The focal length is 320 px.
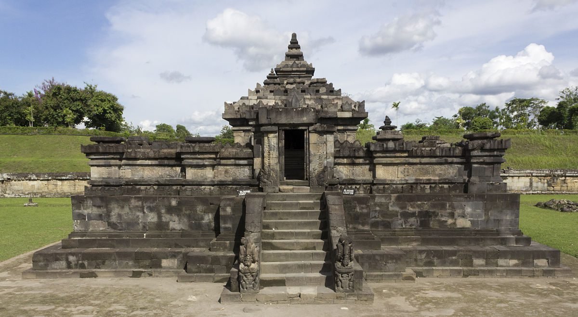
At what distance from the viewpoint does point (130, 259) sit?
8789 millimetres

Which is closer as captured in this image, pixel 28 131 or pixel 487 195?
pixel 487 195

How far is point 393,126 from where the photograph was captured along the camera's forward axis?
811 inches

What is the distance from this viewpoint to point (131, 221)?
9484 millimetres

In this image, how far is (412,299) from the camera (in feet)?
23.1

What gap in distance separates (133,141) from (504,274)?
38.0ft

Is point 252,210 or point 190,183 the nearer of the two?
point 252,210

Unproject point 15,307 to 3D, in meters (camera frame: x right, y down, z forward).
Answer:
(-5.77, 3.14, 6.79)

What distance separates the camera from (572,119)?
152ft

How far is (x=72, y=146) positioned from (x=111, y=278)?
3594 centimetres

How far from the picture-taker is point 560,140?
36.5 m

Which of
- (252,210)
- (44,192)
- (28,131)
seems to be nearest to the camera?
(252,210)

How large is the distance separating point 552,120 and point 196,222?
64.6 m

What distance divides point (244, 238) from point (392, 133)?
45.3ft

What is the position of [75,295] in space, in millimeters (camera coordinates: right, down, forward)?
(-4944, 3166, 7438)

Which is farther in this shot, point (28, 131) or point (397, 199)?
point (28, 131)

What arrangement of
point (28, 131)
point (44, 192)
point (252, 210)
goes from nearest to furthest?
point (252, 210) → point (44, 192) → point (28, 131)

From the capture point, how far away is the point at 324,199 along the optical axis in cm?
889

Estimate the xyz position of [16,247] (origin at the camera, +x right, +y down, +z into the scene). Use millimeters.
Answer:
(-9608, 3126, 11336)

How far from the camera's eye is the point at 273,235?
827 centimetres

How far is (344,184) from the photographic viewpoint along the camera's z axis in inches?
387

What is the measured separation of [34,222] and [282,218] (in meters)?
13.9

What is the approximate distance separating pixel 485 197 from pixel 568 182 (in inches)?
910
